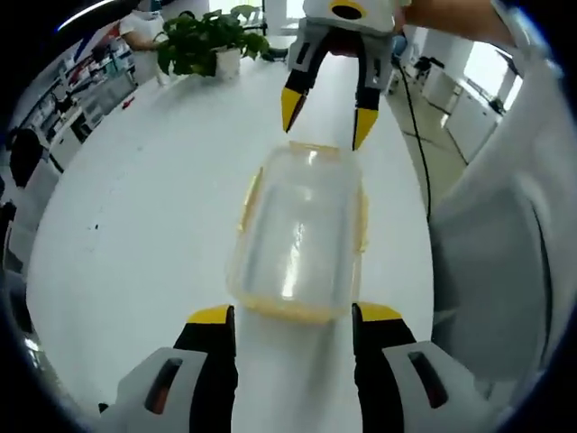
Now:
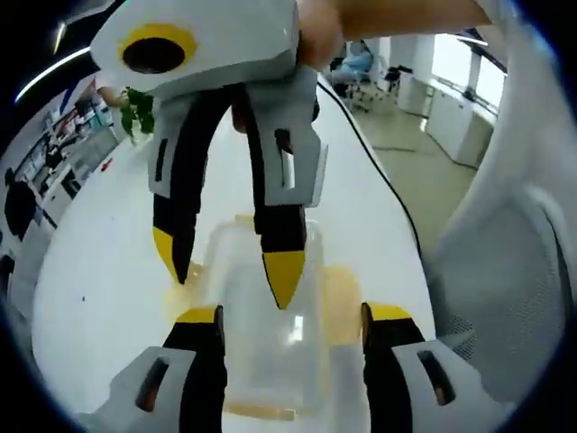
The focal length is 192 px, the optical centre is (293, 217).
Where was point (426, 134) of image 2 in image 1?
[445, 130]
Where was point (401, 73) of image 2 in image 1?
[432, 65]
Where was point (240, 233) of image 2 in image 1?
[280, 165]
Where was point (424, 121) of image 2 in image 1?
[445, 116]
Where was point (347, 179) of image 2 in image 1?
[374, 142]
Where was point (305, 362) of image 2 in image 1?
[329, 282]
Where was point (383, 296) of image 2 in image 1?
[396, 238]
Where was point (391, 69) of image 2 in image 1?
[423, 58]
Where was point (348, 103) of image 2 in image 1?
hidden
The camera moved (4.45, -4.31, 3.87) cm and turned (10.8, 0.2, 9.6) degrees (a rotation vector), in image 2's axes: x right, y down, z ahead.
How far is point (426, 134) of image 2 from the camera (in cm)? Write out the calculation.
Match in image 1: (445, 130)
Lens distortion: too large to triangulate
Estimated depth: about 220.4 cm
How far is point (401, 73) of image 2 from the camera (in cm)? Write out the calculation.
Match in image 1: (432, 65)
Lens distortion: too large to triangulate
Estimated depth: about 229.7 cm
